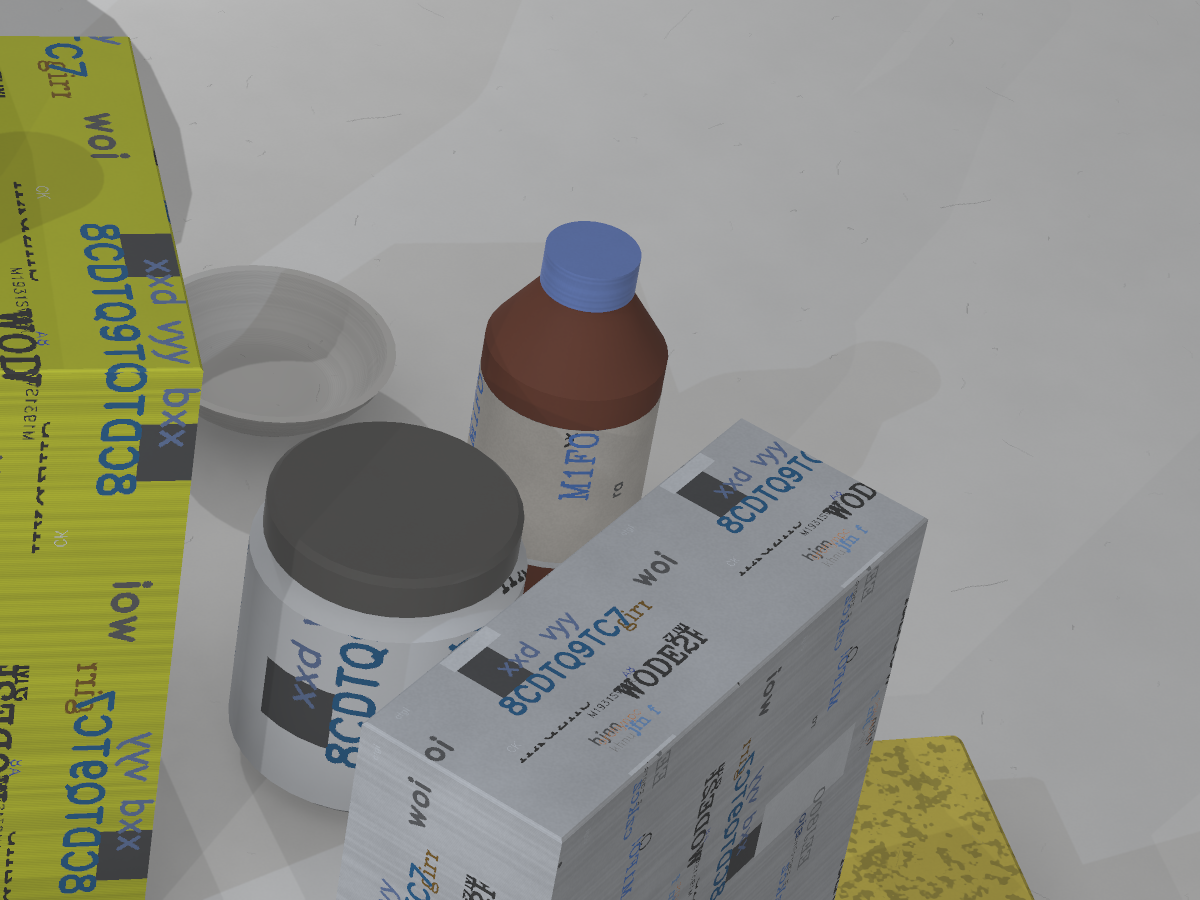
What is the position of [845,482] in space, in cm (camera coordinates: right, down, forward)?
(6.3, 0.8, 111.9)

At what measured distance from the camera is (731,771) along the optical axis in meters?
1.076

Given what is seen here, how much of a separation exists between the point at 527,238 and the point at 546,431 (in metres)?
0.210

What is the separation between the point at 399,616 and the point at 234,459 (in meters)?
0.191

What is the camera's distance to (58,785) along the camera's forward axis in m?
1.221

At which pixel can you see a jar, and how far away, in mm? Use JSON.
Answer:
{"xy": [363, 590], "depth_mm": 1255}

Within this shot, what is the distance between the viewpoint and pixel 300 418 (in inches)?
55.93

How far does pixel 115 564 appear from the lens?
117.4 centimetres

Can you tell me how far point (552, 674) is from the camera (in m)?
1.045

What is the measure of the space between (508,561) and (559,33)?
17.05 inches

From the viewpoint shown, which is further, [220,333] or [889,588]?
[220,333]

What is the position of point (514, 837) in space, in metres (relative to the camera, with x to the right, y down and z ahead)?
(-0.020, 0.090, 1.009)

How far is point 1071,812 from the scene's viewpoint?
1.358 meters

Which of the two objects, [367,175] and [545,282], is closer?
[545,282]

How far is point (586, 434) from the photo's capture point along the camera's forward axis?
1.358m

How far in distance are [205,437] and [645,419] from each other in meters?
0.162

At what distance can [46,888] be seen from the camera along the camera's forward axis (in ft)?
4.087

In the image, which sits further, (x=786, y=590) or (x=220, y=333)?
(x=220, y=333)
